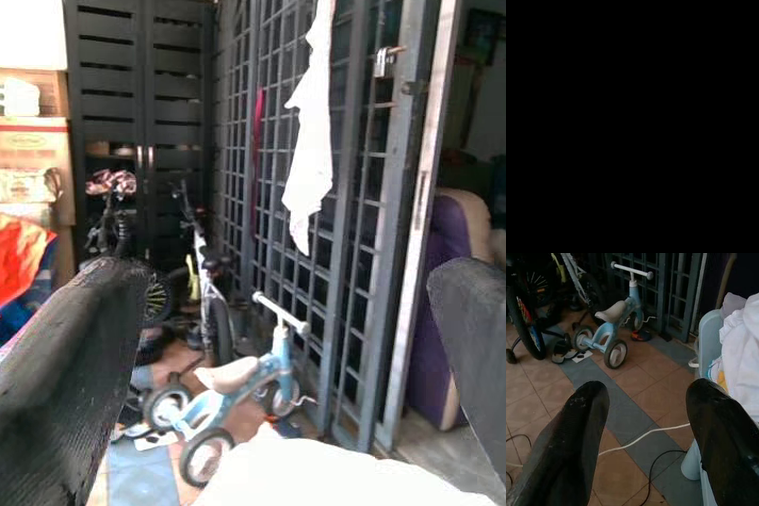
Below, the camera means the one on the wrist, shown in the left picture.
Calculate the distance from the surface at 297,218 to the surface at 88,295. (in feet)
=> 4.5 feet
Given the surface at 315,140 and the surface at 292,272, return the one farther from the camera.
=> the surface at 292,272
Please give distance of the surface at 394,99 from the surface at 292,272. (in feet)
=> 2.5 feet
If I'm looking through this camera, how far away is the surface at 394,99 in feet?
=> 3.5 feet
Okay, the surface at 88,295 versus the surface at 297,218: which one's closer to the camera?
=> the surface at 88,295
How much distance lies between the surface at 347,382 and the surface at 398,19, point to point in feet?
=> 3.4 feet
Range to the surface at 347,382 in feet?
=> 4.4 feet
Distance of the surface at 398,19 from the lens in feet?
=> 3.5 feet
